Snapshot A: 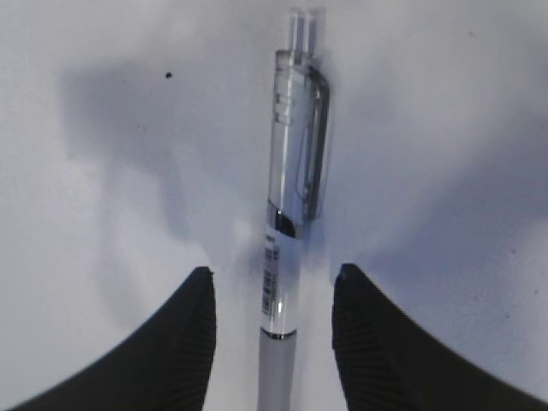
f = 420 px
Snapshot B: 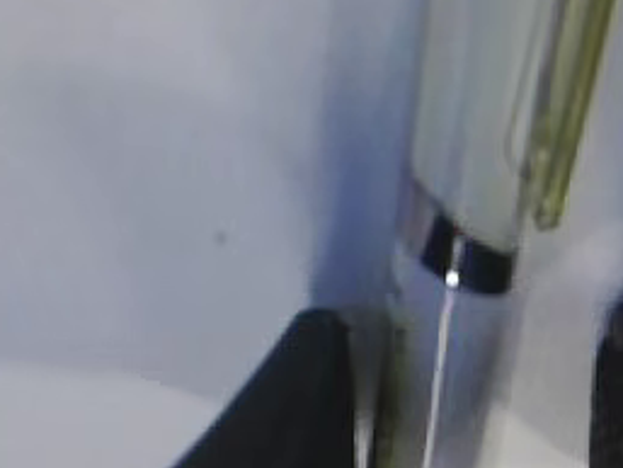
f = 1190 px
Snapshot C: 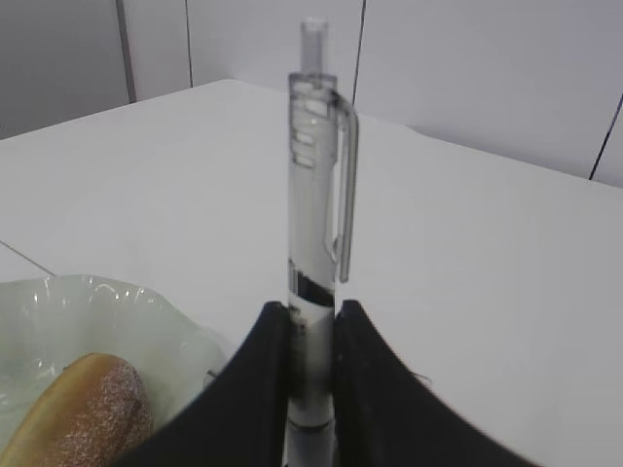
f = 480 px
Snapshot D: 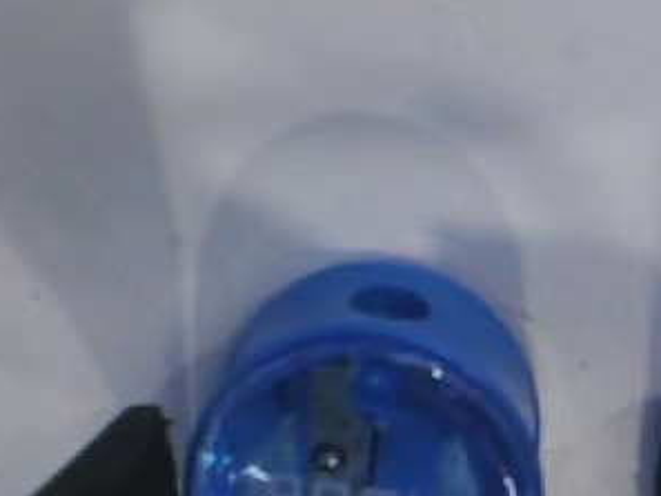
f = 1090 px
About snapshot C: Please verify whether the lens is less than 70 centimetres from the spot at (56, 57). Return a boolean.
False
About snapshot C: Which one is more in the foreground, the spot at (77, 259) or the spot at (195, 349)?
The spot at (195, 349).
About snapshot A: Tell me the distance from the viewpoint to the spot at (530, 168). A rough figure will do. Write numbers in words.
Twelve centimetres.
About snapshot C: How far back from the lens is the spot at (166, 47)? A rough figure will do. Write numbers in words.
One hundred ten centimetres.
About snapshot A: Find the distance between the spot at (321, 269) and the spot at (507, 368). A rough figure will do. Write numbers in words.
Six centimetres.
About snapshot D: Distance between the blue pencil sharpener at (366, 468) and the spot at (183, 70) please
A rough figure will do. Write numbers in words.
Four centimetres.
